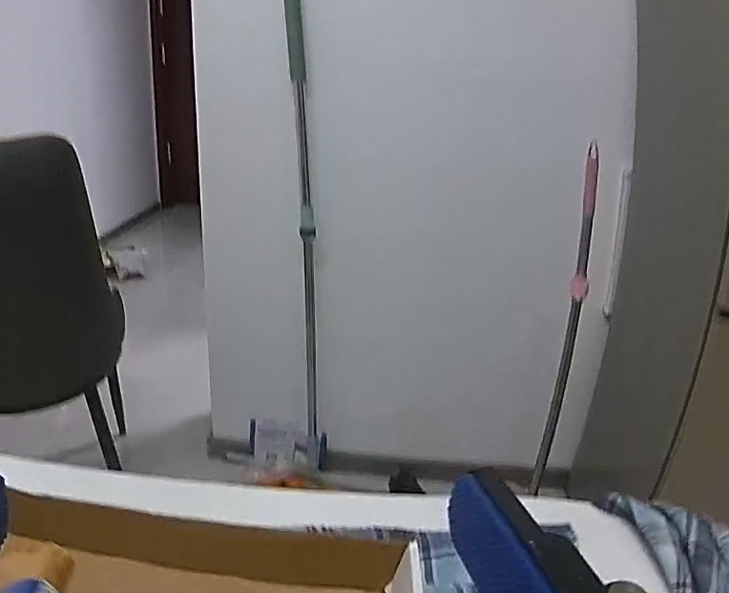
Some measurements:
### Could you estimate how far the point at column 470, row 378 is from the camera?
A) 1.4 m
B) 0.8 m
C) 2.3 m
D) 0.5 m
A)

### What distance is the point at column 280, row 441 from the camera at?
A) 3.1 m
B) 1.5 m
B)

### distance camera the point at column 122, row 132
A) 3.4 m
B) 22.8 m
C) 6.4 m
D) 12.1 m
A)

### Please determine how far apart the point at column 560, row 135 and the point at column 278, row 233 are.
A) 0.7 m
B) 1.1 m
A)

